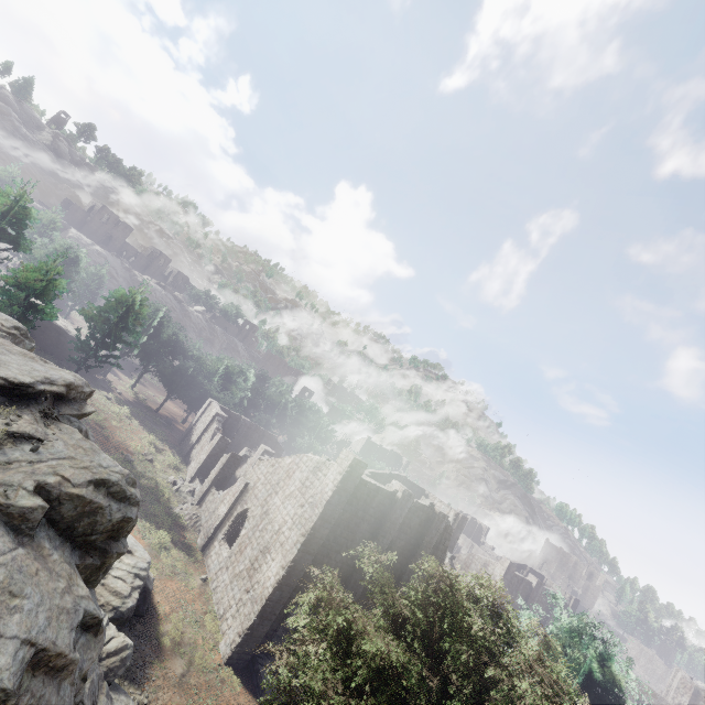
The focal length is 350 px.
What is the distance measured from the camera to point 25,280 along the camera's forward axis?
74.6ft

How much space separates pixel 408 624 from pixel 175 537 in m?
20.3

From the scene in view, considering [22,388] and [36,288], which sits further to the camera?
[36,288]

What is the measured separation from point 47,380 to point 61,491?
12.5 feet

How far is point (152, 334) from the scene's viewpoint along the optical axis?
48.9 metres

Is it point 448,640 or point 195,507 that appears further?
point 195,507

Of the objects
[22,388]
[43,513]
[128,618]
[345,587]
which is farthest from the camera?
[345,587]

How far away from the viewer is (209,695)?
16.5 meters

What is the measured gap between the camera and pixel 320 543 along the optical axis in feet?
67.1

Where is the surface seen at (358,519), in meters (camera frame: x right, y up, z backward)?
(0.38, -10.45, -22.08)

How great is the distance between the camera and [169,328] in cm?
4988

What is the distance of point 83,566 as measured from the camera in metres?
7.40

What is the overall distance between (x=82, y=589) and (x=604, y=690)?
29.3 meters

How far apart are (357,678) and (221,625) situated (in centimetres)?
1636

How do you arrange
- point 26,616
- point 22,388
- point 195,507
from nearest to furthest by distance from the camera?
point 26,616
point 22,388
point 195,507

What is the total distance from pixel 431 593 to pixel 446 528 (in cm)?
1440

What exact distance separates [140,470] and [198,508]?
5.95 metres

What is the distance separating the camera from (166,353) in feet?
172

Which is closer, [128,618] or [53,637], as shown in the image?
[53,637]

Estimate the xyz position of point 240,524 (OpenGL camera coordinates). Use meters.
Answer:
(-8.30, -12.79, -26.16)

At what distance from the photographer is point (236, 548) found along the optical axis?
79.8 feet

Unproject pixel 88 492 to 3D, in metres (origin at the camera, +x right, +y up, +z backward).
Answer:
(-5.49, -2.92, -7.33)

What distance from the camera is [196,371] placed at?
167ft
